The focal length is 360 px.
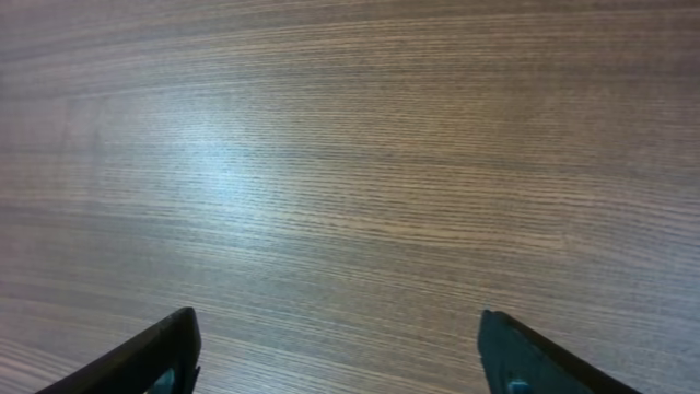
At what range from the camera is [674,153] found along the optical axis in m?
0.19

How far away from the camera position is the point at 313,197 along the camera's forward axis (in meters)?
0.25

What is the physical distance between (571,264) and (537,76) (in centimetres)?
11.4

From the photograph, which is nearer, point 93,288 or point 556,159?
point 556,159

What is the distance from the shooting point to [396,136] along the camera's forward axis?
236mm

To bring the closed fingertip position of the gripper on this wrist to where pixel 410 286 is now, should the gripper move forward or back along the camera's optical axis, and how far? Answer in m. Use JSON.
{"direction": "forward", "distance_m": 0.128}

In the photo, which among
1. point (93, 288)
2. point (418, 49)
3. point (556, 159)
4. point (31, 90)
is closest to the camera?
point (556, 159)

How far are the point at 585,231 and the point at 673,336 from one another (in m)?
0.07

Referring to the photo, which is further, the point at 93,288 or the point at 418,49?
the point at 93,288

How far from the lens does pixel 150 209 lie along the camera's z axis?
0.28m

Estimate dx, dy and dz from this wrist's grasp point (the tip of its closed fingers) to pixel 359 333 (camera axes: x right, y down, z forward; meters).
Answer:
(0.008, 0.054, 0.133)

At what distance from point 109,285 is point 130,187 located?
0.264ft

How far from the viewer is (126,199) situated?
0.29 m

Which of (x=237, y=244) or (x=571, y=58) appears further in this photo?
(x=237, y=244)

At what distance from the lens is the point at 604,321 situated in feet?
0.63

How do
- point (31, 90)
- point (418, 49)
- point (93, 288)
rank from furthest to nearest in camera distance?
point (31, 90)
point (93, 288)
point (418, 49)

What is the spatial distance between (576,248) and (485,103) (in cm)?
10.1

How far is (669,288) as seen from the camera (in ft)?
0.61

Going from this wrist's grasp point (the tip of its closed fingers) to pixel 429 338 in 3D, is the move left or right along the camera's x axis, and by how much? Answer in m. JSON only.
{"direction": "right", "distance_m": 0.051}

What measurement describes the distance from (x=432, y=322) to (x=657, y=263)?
126 mm

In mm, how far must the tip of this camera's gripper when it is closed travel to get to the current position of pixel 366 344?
145

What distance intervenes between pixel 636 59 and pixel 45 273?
0.46m

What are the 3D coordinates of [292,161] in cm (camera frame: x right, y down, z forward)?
(-3.9, -2.5, 25.4)

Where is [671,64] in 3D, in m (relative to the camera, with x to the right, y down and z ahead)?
(0.183, -0.074, 0.198)

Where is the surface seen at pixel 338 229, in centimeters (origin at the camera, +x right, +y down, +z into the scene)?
(-0.5, 2.2, 23.9)

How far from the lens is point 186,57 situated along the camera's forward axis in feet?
0.95

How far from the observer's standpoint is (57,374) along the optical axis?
0.29 meters
